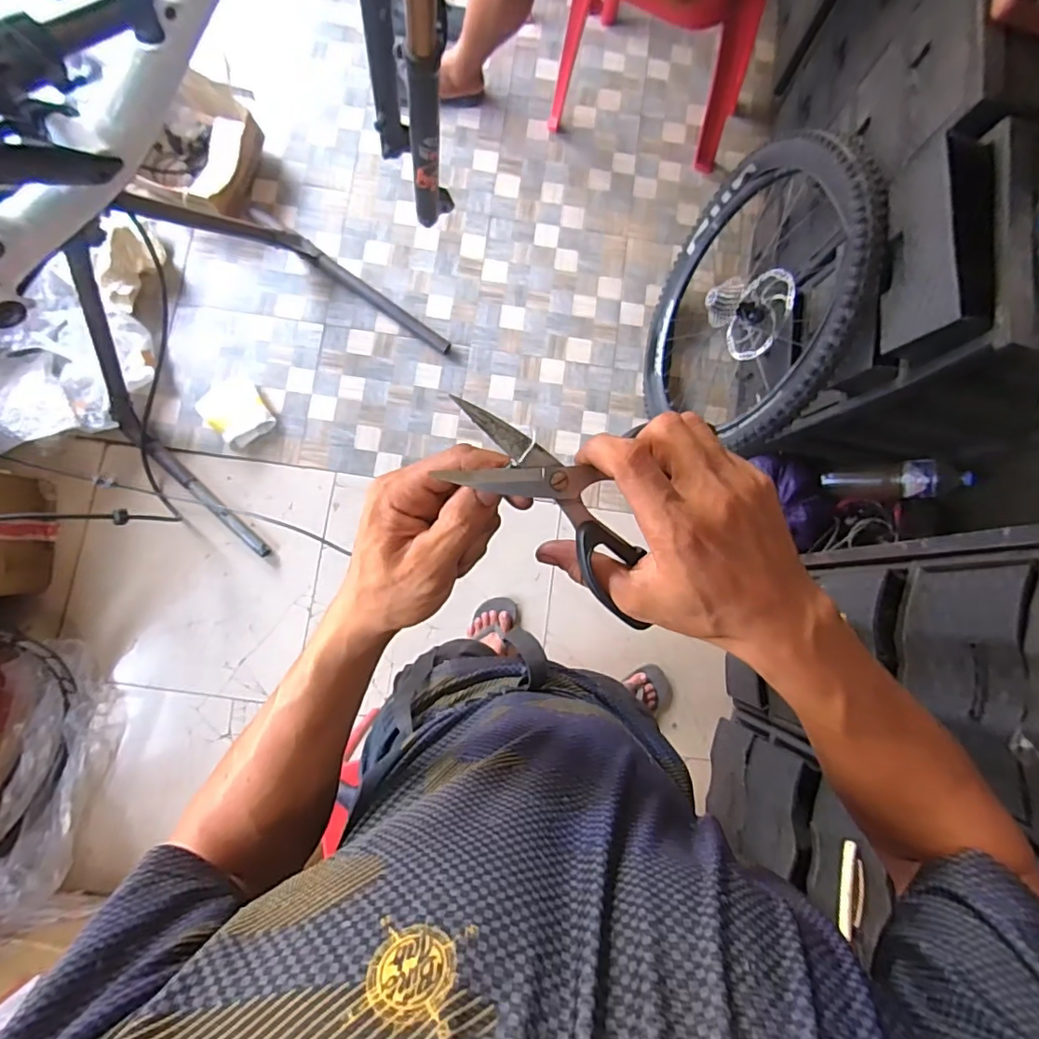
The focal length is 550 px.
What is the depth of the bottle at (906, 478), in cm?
128.8
